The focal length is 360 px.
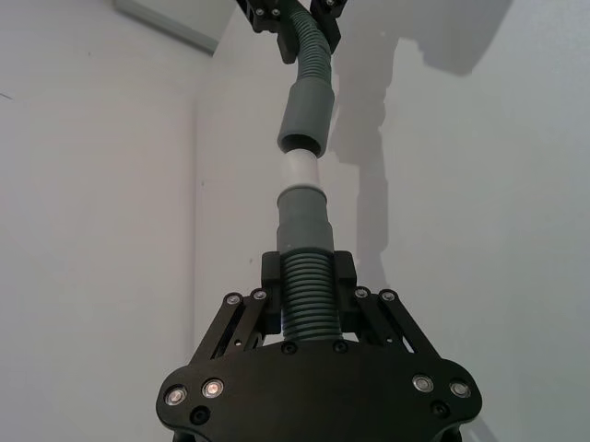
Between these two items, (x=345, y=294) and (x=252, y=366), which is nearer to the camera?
(x=252, y=366)

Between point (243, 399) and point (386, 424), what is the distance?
3.5 centimetres

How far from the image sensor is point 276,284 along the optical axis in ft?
0.48

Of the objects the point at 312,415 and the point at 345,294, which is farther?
the point at 345,294

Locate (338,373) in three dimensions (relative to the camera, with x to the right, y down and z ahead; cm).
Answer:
(1.2, 4.0, 9.6)

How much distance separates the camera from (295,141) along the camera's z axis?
0.621 feet

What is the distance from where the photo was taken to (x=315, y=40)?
218mm

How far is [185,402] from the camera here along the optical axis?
0.09 meters

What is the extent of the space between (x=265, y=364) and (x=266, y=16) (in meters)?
0.20

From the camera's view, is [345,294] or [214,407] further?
[345,294]

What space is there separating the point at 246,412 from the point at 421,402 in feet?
0.14

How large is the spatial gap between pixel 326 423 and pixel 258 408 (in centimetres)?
1.7

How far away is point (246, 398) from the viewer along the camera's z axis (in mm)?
90

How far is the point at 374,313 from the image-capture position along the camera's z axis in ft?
0.45

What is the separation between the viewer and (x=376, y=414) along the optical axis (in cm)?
8.5

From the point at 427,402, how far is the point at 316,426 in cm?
2.8

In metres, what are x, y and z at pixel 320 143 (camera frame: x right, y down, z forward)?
(0.014, -0.041, 0.188)

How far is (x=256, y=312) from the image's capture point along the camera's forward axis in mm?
132

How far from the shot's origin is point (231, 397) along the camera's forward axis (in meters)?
0.09

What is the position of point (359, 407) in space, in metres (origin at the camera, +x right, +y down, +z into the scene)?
(0.016, 0.045, 0.087)
